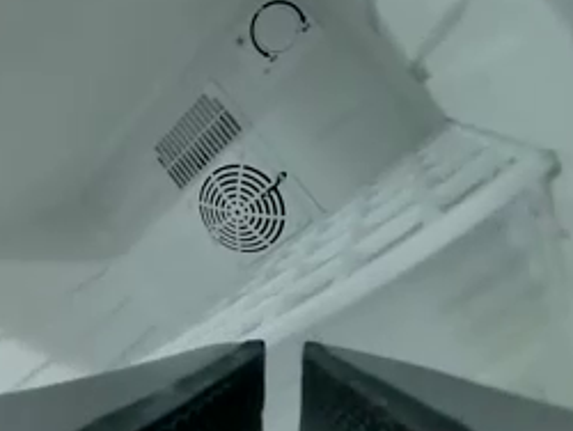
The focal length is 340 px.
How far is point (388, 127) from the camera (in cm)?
24.8
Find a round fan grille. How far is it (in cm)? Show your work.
Location: (239, 207)
Edge pixels: (242, 163), (242, 253)
Size in the image = 253 − 163 = 90 px
Actual size ≈ 7.9 cm
Distance = focal length × actual size / size in the image = 340 × 7.9 / 90 = 29.8 cm
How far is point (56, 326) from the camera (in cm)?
26.7
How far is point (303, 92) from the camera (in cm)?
25.9
